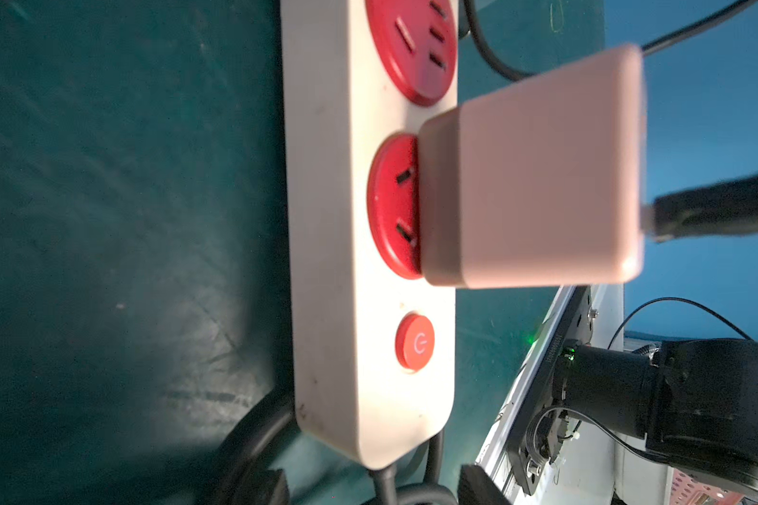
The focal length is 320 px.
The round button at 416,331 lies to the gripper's right.
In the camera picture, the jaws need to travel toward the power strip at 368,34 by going up.
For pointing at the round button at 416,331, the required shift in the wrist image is up.
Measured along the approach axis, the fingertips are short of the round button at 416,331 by 0.5 in.
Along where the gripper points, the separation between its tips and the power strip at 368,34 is 1.1 in.
